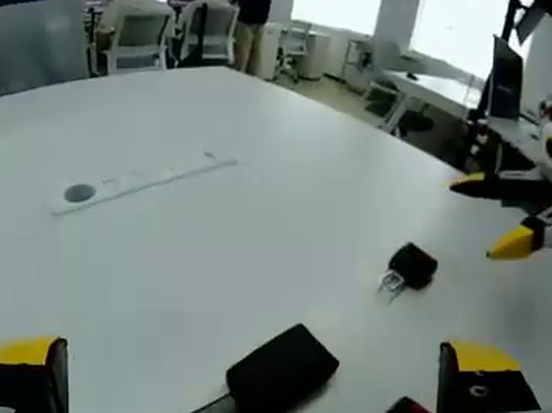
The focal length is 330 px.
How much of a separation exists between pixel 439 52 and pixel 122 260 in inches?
171.59

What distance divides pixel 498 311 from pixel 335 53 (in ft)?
14.96

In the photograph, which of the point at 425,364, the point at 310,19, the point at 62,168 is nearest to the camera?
the point at 425,364

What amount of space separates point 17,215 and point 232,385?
12.61 inches

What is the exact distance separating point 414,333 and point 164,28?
7.563 ft

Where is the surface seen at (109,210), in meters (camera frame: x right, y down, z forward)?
(-0.199, 0.007, 0.359)

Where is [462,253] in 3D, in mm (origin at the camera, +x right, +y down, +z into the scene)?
(268, 71, 416)

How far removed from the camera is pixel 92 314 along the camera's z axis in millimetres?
243

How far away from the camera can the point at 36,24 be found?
25.83 inches

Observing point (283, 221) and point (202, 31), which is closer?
point (283, 221)

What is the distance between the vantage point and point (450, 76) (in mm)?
3307

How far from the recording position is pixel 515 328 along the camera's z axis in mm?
308

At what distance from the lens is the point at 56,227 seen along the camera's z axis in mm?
313

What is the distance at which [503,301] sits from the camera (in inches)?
13.51

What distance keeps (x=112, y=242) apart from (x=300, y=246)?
208mm

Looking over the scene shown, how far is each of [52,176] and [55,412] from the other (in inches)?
16.79

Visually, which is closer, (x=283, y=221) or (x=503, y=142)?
(x=283, y=221)

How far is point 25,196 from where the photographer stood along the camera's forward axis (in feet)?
1.11

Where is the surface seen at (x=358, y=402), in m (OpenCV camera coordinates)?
(0.069, 0.159, 0.226)

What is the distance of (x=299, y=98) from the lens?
2.905 feet

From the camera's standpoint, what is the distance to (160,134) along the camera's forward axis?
0.55m

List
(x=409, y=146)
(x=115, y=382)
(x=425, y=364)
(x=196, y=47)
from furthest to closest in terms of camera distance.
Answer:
(x=196, y=47) > (x=409, y=146) > (x=425, y=364) > (x=115, y=382)

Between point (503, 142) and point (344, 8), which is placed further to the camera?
point (344, 8)
